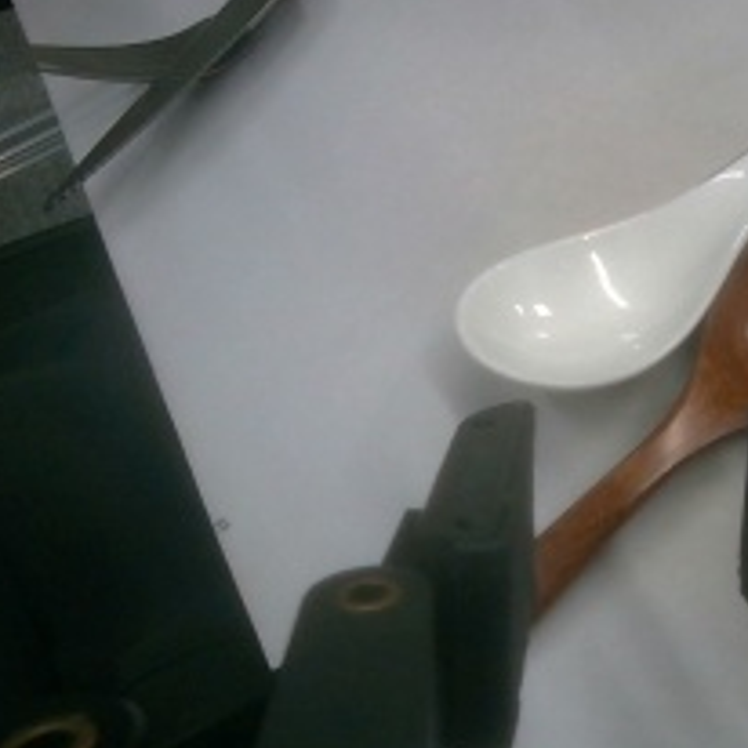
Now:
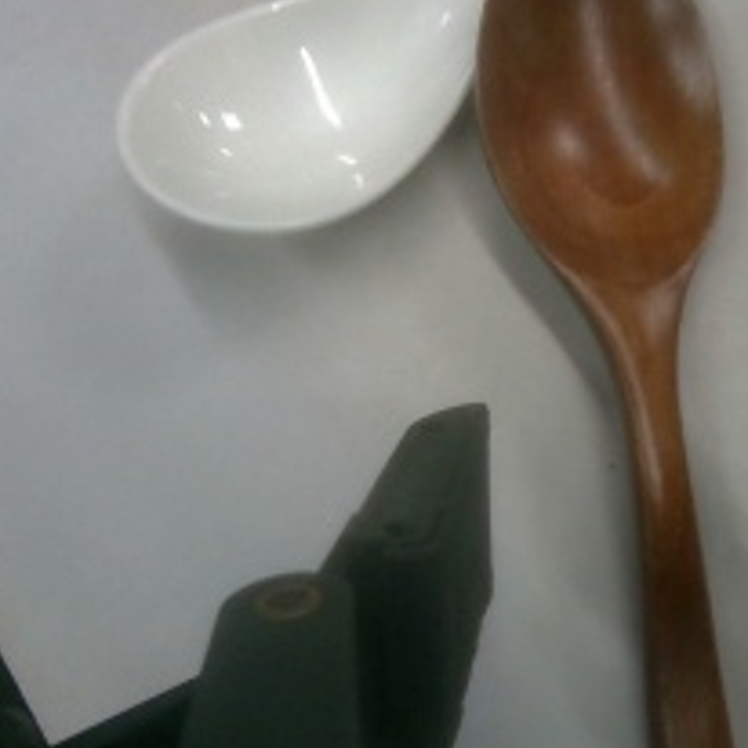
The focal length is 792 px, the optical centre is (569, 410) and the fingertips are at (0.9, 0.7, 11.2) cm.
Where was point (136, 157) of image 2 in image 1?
[468, 331]
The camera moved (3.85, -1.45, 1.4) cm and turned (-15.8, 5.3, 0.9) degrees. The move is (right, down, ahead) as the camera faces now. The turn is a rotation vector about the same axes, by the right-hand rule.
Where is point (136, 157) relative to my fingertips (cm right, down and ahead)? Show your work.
In image 1: (468, 331)
Lens distortion: small
Corrected for the turn = (468, 331) rotated by (15.8, -5.3, -0.9) degrees = (379, 97)
Parallax in x = 379 − 136 = 243 px
Pixels from centre = 379 − 569 = -190 px
Depth = (focal length × move right − pixels from centre × move ahead) ÷ parallax = (792 × 3.85 − (-190) × 1.4) ÷ 243 = (3049.2 − (-266)) ÷ 243 = 3315.2 ÷ 243 = 13.6 cm
Right of the camera = (x − centre x) × depth ÷ focal length = (136 − 569) × 13.6 ÷ 792 = -7.4 cm
Down from the camera = (y − centre y) × depth ÷ focal length = (157 − 410) × 13.6 ÷ 792 = -4.3 cm
Offset = (right, down, depth) − fingertips = (-7.4, -4.3, 13.6) − (0.9, 0.7, 11.2) = (-8.3, -5.0, 2.4) cm
Between the fingers? no
